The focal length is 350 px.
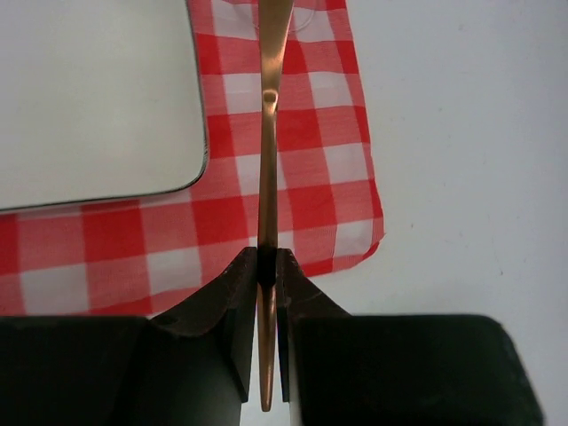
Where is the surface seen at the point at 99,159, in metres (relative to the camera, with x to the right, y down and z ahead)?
(-0.106, -0.033, 0.197)

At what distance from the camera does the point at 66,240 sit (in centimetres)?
19.6

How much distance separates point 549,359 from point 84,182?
468mm

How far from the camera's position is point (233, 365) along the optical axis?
2.60 inches

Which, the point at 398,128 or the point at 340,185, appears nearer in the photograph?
the point at 340,185

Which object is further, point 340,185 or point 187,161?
point 340,185

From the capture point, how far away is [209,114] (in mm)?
233

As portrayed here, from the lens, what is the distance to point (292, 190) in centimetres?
24.4

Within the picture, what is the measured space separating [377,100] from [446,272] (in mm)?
170

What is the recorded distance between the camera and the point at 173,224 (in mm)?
219

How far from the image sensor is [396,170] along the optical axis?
30.7 centimetres

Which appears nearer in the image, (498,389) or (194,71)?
(498,389)

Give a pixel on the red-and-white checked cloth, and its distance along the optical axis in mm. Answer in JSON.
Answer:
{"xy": [302, 133], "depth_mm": 251}

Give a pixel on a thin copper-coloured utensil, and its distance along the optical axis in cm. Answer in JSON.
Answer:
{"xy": [267, 169], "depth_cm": 14.6}

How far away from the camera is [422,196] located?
0.317 m

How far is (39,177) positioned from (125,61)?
0.272ft

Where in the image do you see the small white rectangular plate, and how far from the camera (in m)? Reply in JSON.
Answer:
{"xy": [89, 98], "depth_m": 0.198}

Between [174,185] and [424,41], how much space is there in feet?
0.905

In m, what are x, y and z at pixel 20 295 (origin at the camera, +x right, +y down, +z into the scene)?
(-0.143, 0.041, 0.185)

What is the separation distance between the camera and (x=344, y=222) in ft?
0.830
